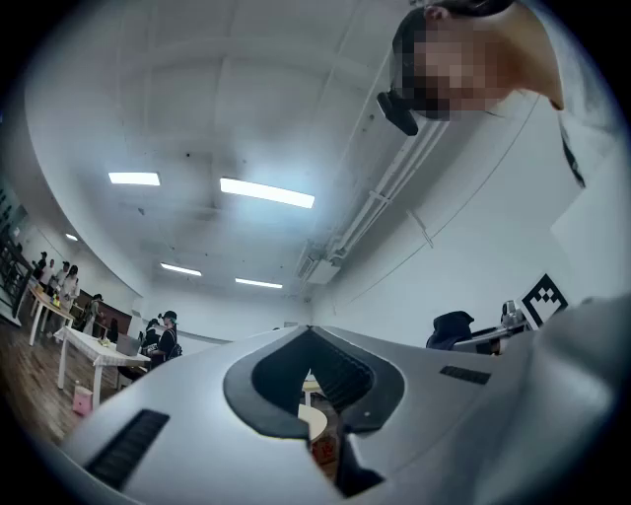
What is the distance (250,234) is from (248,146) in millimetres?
1697

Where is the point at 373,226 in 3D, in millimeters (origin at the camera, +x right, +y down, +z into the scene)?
(1126, -488, 2666)

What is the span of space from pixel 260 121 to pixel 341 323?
13.125 feet

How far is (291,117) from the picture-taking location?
164.7 centimetres

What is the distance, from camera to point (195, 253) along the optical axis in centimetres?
348.9

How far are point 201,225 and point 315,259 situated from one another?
2.633 meters

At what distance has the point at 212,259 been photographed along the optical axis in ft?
12.175

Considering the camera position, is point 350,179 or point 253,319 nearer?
point 350,179

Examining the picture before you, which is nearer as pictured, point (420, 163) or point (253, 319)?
point (420, 163)

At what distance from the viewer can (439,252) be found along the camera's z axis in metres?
1.390

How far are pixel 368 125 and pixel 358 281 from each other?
2707 millimetres

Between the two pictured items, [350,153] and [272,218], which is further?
[272,218]

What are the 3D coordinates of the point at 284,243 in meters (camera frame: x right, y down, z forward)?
(-0.677, -0.211, 3.419)

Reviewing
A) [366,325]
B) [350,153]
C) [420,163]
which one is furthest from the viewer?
[366,325]

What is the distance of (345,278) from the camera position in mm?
3349

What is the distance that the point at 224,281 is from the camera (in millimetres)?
4553

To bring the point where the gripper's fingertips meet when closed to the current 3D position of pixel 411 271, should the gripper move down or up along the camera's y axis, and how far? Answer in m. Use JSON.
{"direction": "down", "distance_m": 0.203}

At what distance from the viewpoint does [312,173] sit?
2.337 meters

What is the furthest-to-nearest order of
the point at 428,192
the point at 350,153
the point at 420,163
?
1. the point at 350,153
2. the point at 428,192
3. the point at 420,163

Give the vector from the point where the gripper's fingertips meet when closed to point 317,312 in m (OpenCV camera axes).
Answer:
(0.136, 1.858, 4.412)

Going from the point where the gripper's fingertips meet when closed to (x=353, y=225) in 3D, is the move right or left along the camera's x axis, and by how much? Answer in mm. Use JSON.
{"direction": "right", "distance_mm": 586}

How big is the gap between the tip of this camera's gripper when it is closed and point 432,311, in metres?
1.906

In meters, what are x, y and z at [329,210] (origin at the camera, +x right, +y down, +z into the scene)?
(0.329, -0.838, 2.910)

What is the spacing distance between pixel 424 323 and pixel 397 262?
2.918ft

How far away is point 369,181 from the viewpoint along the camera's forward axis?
7.942ft

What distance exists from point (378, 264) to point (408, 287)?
2.360 ft

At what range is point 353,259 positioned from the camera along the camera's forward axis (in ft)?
10.362
